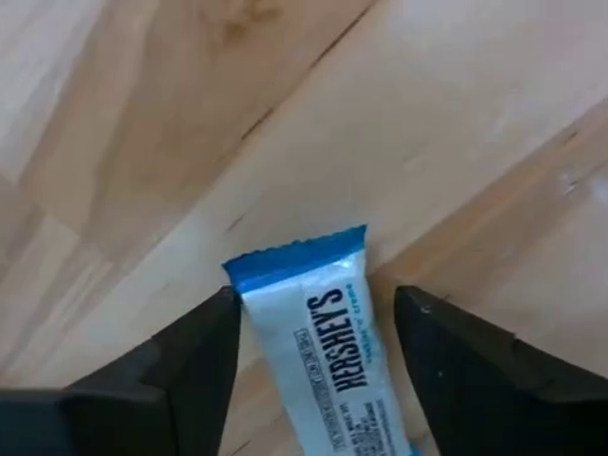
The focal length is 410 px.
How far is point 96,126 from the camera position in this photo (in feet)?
0.302

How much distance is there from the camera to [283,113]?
9.0 cm

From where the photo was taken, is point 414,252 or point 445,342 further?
point 414,252

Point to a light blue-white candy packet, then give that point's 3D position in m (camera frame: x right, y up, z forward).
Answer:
(321, 361), at (0.004, -0.033, 0.102)

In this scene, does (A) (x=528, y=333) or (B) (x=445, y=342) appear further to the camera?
(A) (x=528, y=333)

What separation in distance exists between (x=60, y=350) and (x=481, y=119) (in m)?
0.134

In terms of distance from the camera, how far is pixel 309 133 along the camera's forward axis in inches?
3.62

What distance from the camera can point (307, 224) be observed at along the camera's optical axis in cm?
10.2

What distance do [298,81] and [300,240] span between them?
0.038 m

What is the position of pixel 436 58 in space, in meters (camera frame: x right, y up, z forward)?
(0.027, 0.034, 0.084)

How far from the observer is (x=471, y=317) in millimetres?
87

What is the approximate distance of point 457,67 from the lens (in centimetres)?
8.5

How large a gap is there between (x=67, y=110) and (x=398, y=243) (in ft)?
0.276

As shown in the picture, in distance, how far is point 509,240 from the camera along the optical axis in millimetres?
102

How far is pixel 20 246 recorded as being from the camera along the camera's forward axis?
0.351 ft

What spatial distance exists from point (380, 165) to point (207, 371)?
2.26 inches

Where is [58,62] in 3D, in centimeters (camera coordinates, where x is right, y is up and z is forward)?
(-5.3, 3.6, 8.6)
